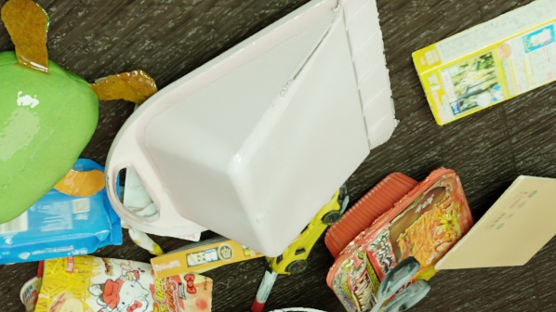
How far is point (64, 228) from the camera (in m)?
0.888
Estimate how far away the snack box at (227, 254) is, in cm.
92.5
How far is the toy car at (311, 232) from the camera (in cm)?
94.7
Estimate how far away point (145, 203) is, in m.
0.842
